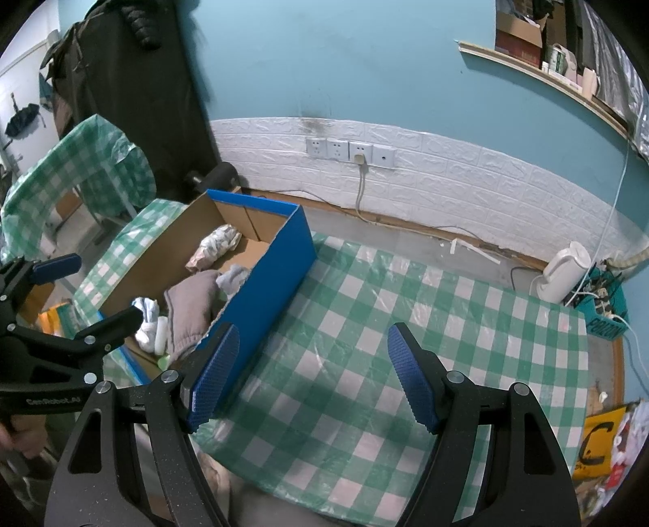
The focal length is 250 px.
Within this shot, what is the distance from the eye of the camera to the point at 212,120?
0.950m

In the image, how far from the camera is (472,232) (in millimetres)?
835

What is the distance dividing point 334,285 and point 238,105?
0.881 m

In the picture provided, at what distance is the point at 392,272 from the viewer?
1.290ft

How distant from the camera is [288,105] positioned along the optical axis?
2.548 ft

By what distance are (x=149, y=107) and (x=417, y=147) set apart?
987 mm

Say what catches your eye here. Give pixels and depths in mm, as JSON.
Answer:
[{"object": "green-checked table", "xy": [426, 300], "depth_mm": 363}]

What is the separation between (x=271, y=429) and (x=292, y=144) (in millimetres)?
935

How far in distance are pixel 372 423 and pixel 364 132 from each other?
0.810 metres

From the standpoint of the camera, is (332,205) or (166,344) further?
(332,205)

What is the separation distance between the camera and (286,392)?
295 mm

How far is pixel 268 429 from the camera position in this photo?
0.262 metres

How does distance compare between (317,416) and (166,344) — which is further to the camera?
(166,344)

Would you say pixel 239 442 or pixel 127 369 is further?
pixel 127 369

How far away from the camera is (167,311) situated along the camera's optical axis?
39.2 centimetres

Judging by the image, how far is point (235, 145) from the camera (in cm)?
101.9

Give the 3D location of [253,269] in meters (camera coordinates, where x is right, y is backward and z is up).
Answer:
(-0.067, -0.274, -0.007)

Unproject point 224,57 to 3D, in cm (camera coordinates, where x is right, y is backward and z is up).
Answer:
(-34.0, -67.1, 78.4)
